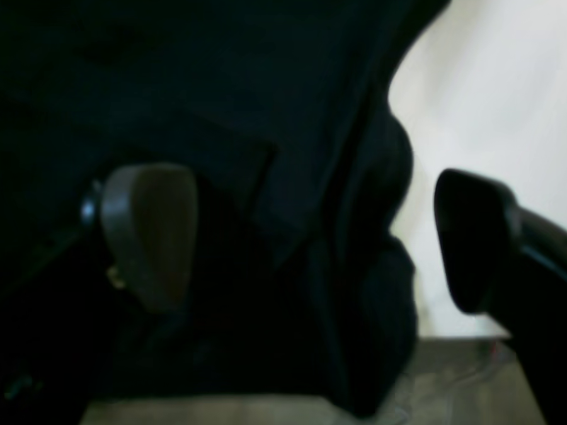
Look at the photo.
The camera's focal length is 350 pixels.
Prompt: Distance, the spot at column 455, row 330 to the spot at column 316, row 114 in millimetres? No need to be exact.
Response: About 129 millimetres

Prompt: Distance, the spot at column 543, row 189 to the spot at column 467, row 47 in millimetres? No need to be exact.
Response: About 78 millimetres

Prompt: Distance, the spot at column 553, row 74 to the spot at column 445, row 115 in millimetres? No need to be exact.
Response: About 58 millimetres

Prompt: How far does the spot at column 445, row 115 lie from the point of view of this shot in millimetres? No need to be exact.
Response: About 149 millimetres

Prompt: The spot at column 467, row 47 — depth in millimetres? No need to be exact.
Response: About 146 millimetres

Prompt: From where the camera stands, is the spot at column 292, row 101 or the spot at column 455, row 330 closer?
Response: The spot at column 292, row 101

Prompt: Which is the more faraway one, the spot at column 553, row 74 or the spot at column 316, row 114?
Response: The spot at column 553, row 74

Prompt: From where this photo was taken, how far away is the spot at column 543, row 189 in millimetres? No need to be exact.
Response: About 157 millimetres

